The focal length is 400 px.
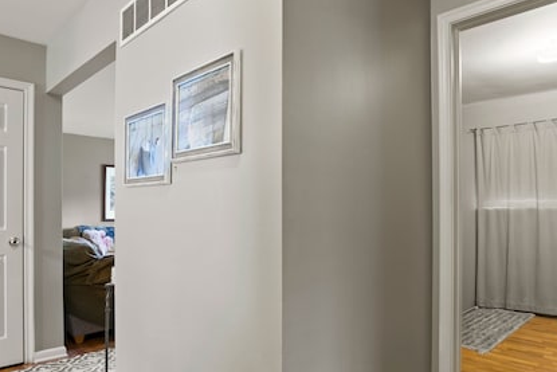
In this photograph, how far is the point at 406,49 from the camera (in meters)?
1.95

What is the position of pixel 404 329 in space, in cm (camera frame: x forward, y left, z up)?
(183, -58, -67)

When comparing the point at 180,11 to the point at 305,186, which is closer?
the point at 305,186

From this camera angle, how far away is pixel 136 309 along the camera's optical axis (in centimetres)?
200

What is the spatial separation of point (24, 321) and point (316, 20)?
3.11 metres

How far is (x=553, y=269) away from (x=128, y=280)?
15.2 feet

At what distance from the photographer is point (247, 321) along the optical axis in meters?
1.39

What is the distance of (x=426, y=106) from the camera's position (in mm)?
2081

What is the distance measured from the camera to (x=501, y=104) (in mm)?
5096

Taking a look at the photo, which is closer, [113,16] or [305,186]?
[305,186]

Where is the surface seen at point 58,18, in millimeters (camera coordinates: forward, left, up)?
(2885, 1541, 1163)

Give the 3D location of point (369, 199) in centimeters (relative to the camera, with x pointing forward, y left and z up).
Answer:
(168, -38, -6)

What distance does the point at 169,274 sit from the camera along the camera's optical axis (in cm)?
177

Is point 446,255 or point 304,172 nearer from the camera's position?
point 304,172

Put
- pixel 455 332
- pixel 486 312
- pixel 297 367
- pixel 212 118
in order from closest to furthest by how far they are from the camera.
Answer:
pixel 297 367, pixel 212 118, pixel 455 332, pixel 486 312

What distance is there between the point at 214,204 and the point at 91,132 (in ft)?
18.6

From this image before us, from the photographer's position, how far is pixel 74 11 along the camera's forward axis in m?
2.80

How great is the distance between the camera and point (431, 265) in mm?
2045

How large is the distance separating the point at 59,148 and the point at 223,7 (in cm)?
240

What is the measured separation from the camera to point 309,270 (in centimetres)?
138

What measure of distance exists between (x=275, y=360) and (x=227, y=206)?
57 cm

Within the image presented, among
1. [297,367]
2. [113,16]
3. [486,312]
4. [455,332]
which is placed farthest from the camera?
[486,312]

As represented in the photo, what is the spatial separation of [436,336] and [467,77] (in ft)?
10.2
